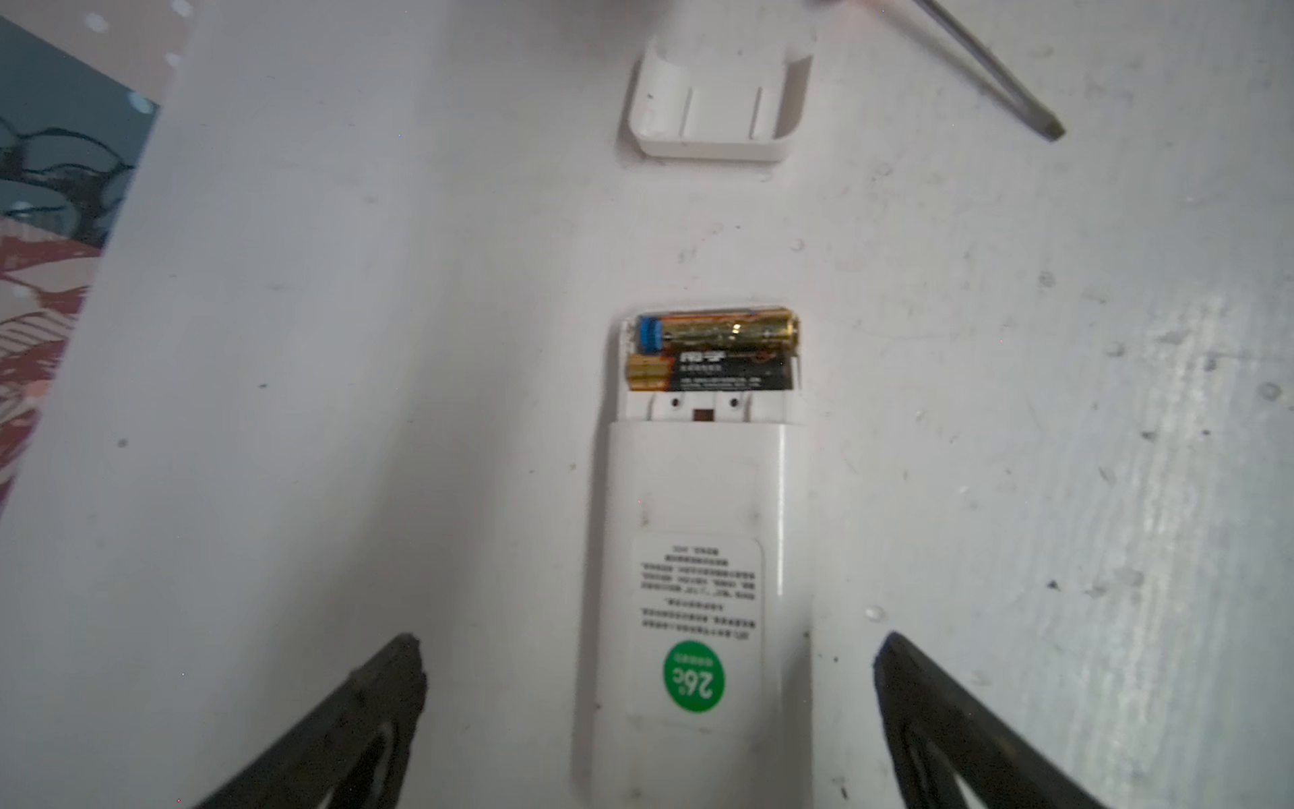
Input: Is the green round sticker at (694, 672) more than 3 cm wide, edge to edge?
1. Yes
2. No
Output: 2
